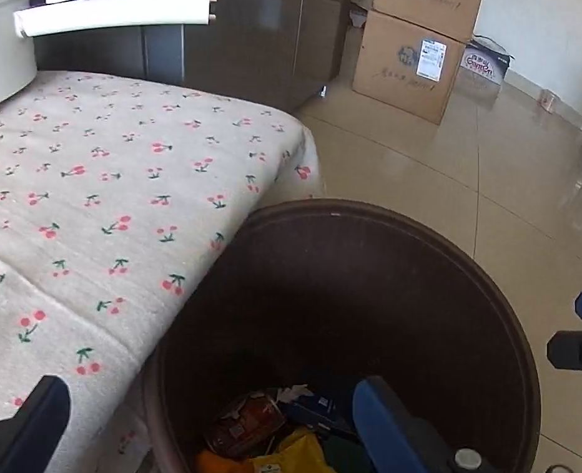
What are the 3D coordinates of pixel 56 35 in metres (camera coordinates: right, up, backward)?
(-0.367, 0.357, -0.494)

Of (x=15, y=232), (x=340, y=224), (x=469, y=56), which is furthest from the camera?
(x=469, y=56)

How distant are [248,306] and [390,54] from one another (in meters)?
1.095

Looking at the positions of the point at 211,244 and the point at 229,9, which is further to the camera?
the point at 229,9

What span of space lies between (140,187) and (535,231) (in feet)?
3.305

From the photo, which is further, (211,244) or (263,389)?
(263,389)

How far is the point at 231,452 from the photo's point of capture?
0.359 m

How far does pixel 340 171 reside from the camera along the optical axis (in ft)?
2.788

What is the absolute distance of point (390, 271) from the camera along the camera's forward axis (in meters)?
0.319

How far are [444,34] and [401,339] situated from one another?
1.068 metres

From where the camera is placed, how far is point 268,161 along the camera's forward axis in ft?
0.889

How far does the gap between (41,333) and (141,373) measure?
52 mm

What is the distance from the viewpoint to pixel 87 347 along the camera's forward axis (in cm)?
13.9

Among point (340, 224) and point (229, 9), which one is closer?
point (340, 224)

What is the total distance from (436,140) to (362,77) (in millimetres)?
318

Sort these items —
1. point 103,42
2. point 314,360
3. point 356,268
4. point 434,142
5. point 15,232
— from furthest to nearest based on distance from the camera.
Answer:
point 434,142, point 103,42, point 314,360, point 356,268, point 15,232

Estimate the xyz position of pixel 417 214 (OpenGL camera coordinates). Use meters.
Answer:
(0.276, 0.052, -0.805)

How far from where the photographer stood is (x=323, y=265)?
12.68 inches

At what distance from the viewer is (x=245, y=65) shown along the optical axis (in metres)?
0.617

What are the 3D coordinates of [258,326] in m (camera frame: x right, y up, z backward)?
(-0.029, -0.082, -0.346)

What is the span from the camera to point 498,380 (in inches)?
9.61

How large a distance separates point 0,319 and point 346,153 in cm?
86.0

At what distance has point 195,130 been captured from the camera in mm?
291
